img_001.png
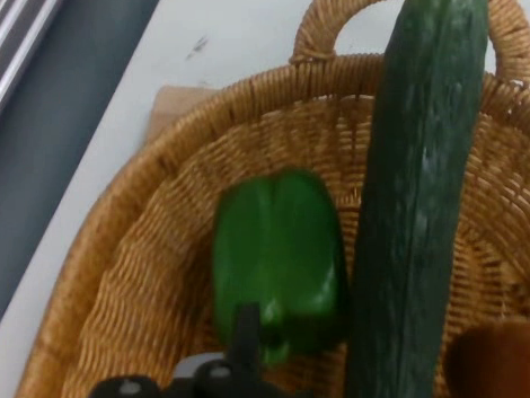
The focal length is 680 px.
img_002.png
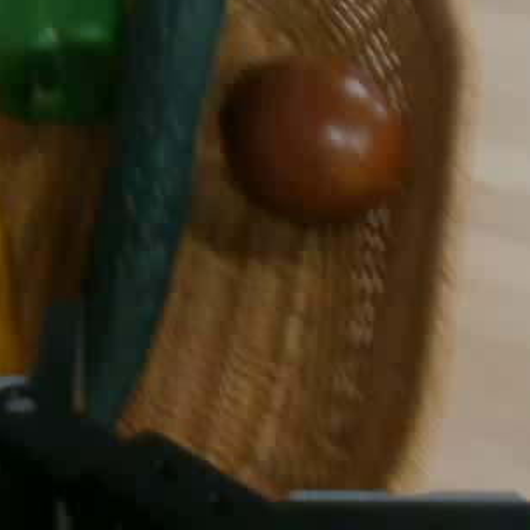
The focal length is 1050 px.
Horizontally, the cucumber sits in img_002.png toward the left.
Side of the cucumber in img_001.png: right.
